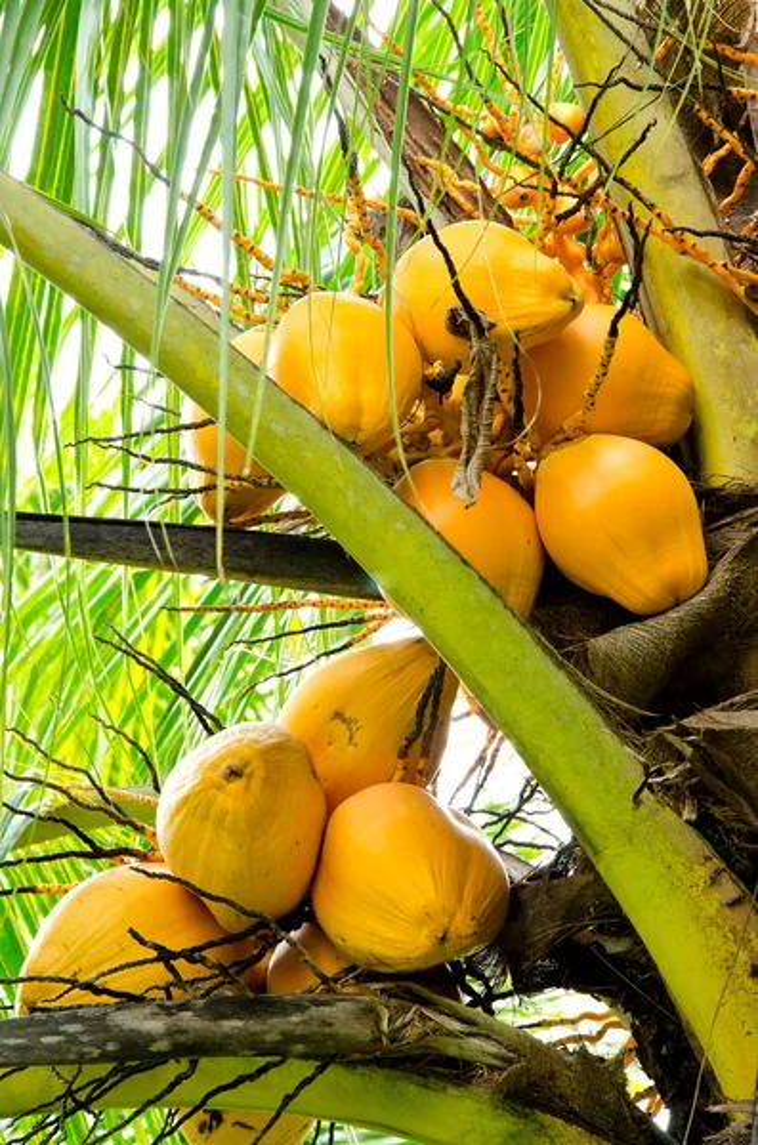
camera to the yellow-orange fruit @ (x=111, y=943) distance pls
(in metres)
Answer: About 2.04 m.
